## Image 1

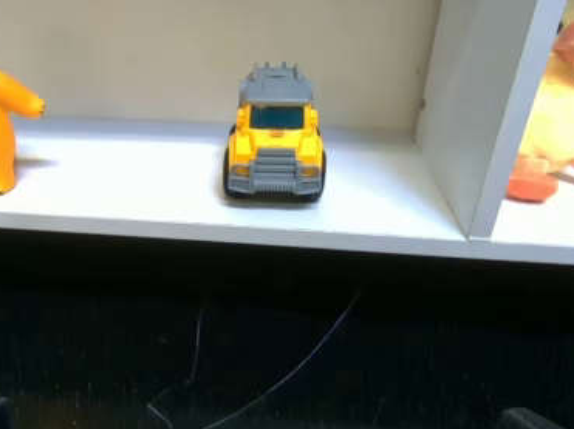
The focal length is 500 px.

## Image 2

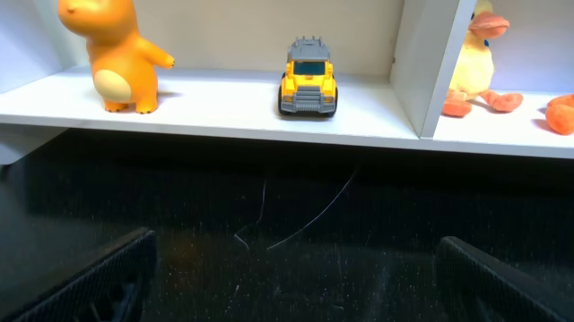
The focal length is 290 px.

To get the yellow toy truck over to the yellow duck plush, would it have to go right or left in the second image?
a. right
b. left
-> a
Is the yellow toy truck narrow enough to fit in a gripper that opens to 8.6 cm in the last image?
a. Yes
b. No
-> a
